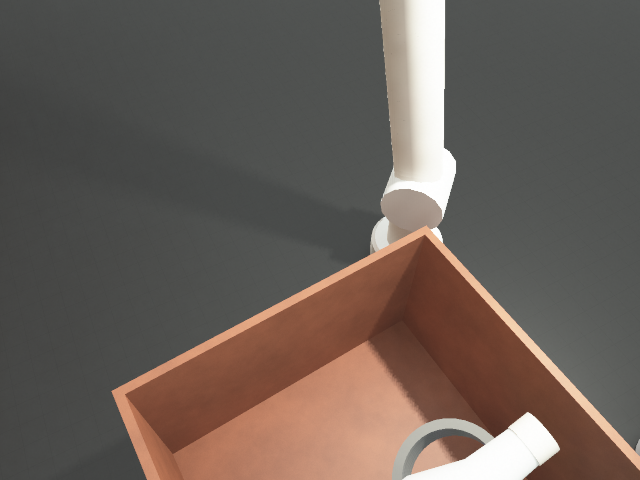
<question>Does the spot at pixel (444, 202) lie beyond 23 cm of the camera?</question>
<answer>Yep.</answer>
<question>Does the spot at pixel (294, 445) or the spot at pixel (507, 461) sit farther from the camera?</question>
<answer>spot at pixel (294, 445)</answer>
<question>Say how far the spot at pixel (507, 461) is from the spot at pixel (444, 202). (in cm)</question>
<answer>27.2</answer>
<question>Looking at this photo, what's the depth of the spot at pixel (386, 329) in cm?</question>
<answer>62.3</answer>
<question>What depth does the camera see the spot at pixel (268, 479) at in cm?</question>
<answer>52.8</answer>
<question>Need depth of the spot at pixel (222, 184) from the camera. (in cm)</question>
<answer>75.7</answer>
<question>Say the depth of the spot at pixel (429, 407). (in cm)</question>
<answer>57.0</answer>
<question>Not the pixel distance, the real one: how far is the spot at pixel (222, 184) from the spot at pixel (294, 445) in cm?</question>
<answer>37.0</answer>
